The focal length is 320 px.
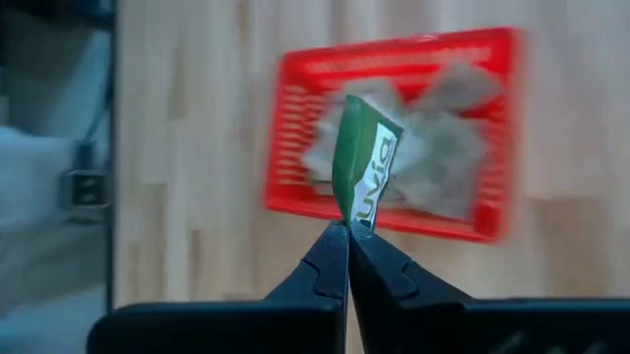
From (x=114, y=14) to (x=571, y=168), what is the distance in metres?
0.566

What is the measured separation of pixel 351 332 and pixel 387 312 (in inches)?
8.16

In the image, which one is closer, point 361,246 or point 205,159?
point 361,246

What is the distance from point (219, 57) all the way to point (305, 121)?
0.158m

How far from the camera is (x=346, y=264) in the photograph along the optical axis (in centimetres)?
7.4

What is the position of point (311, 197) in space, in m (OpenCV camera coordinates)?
(-0.006, 0.015, 0.255)

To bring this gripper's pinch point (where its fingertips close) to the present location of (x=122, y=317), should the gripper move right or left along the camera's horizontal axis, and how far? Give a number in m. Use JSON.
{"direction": "left", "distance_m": 0.032}

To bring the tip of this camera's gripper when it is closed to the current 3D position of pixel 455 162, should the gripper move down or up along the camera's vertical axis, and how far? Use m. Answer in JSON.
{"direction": "up", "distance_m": 0.028}

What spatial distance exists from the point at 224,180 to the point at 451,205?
21.8cm

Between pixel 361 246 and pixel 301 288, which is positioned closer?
pixel 301 288

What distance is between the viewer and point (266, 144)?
11.93 inches

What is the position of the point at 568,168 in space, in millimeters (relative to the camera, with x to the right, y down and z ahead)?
(153, -6, 193)

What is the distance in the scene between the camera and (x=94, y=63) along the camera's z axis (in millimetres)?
492

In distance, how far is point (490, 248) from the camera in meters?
0.209

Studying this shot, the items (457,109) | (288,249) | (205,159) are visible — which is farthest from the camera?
(205,159)

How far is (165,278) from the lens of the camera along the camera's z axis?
0.352m

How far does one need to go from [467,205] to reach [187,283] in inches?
11.29

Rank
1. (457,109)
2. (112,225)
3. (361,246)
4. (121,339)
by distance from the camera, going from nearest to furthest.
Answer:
(121,339)
(361,246)
(457,109)
(112,225)

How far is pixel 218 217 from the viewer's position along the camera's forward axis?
324 millimetres

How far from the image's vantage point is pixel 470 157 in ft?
0.635

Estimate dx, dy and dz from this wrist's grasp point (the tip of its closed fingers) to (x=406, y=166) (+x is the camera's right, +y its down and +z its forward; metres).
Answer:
(0.046, -0.026, 0.098)

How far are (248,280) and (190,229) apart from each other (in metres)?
0.093

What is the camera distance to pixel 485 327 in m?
0.035

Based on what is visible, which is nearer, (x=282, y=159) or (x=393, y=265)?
(x=393, y=265)

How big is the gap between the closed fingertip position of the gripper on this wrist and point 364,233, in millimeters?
16

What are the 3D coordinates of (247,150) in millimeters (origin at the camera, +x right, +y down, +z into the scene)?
(-70, -27, 313)

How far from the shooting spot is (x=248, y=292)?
0.977 feet
